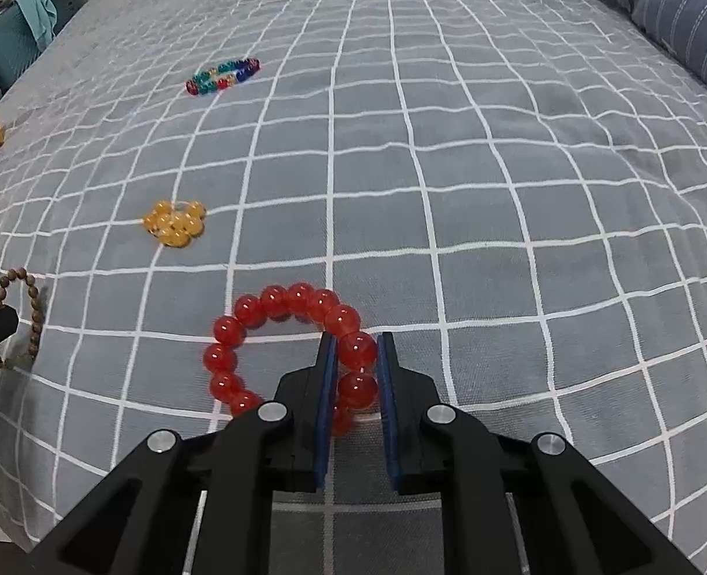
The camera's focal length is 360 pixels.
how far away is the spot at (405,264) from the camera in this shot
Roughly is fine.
Close to 16 cm.
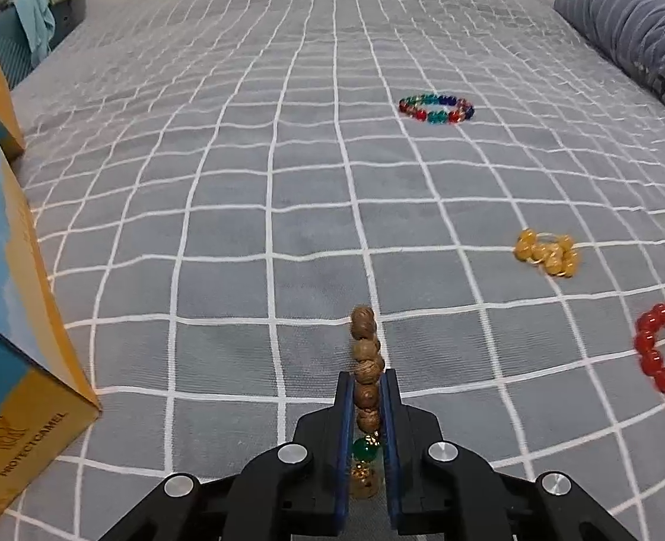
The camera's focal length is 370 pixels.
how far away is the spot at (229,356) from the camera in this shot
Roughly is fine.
Close to 15 cm.
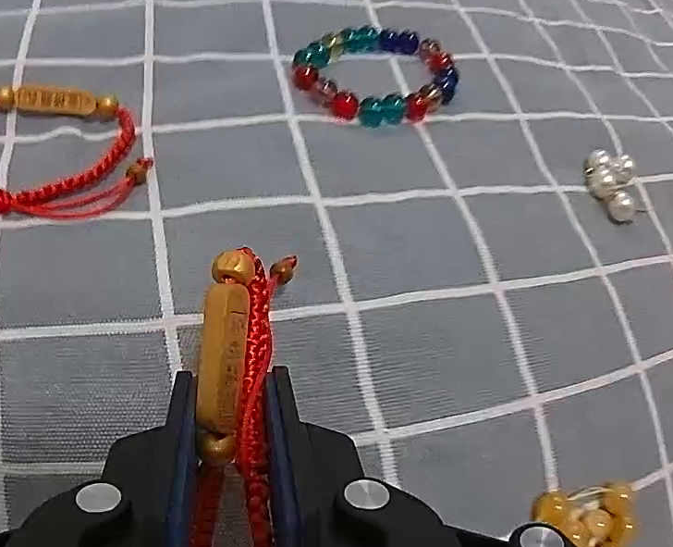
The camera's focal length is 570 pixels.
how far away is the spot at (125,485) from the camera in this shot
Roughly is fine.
Close to 8 cm.
